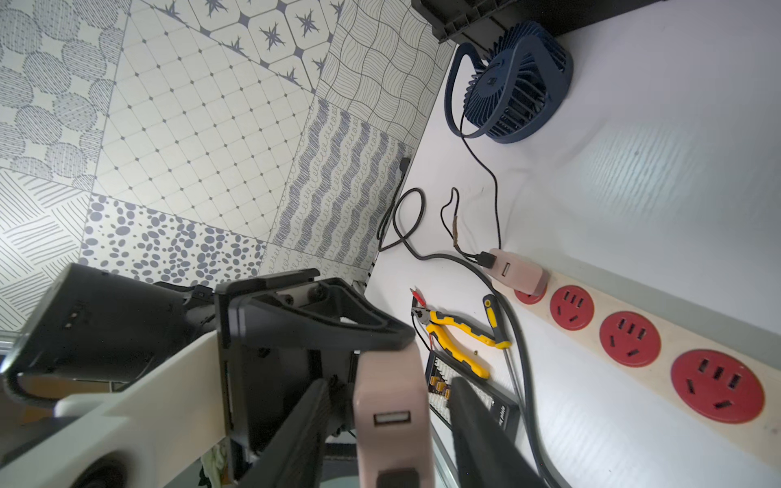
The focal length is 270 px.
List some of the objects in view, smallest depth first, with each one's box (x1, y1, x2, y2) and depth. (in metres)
1. pink USB charger: [486, 248, 548, 296]; 0.255 m
2. blue desk fan: [445, 21, 573, 144]; 0.324 m
3. yellow black screwdriver: [483, 294, 511, 349]; 0.330 m
4. black circuit board: [426, 351, 520, 439]; 0.377 m

